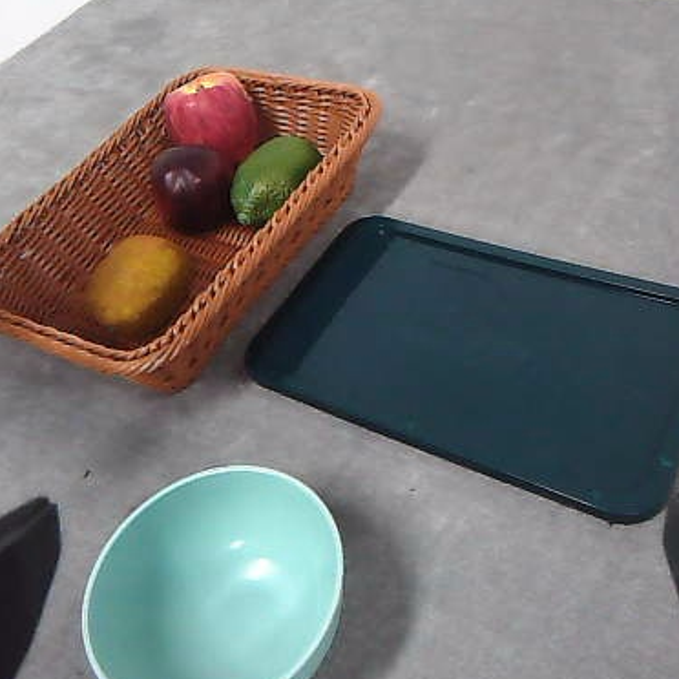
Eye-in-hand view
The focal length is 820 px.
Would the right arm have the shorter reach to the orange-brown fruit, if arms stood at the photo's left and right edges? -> No
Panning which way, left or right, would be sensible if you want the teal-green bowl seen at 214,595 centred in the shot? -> Left
